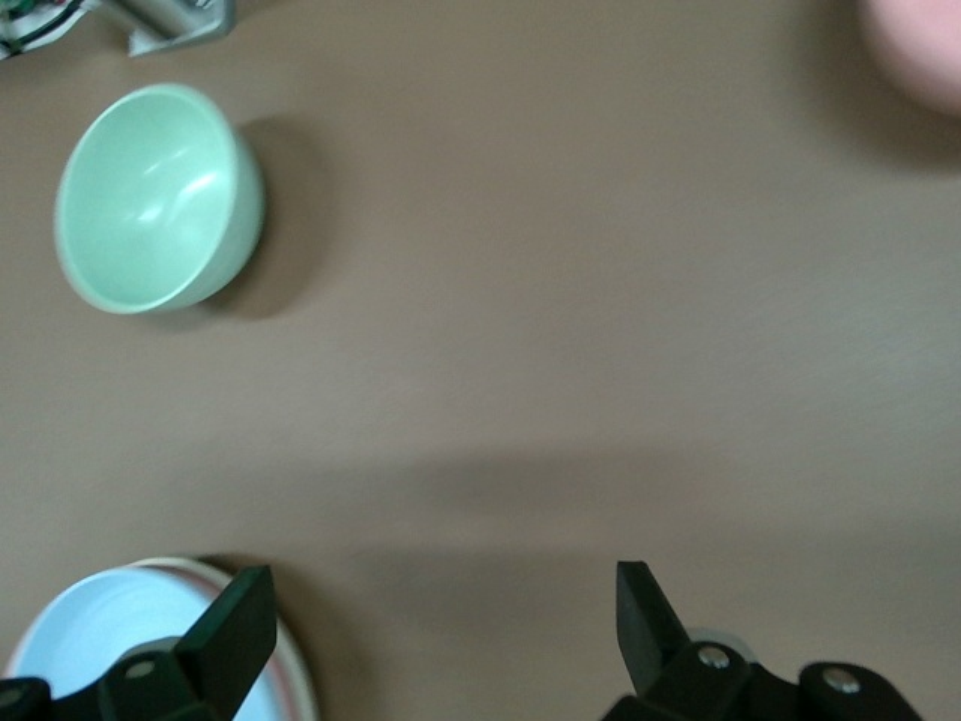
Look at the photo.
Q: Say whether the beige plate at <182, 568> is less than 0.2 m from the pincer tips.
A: no
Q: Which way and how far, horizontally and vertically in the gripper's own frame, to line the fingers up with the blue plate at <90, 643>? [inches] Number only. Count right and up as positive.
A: -8, -5
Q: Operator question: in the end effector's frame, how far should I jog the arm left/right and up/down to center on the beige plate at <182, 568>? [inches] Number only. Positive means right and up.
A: -6, -3
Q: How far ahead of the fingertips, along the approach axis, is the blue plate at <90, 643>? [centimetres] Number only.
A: 16
